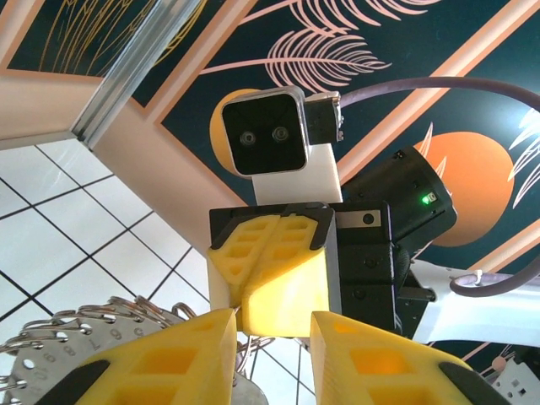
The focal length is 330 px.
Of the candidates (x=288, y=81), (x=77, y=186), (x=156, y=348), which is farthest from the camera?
(x=288, y=81)

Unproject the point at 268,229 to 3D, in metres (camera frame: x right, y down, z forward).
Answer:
(0.000, 0.012, 0.153)

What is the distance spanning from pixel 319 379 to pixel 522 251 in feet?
2.509

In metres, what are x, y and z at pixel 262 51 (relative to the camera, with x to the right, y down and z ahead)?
(-0.010, -0.281, 0.609)

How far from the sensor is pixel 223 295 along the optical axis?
0.401 feet

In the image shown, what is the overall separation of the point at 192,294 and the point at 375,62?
0.514 meters

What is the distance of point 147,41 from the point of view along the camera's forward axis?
604 millimetres

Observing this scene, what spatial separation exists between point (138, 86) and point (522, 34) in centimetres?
68.7

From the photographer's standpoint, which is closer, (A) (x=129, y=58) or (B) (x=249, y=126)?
(B) (x=249, y=126)

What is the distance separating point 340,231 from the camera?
18.9 cm

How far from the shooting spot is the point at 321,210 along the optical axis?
0.535ft

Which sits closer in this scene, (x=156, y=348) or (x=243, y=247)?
(x=156, y=348)

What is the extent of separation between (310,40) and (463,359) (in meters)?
0.764

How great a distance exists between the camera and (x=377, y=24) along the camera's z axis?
571 mm

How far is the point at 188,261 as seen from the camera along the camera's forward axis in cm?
61.2

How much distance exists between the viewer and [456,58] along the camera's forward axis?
570 millimetres

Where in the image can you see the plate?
(76, 358)

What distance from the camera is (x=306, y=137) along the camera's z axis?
18.1cm
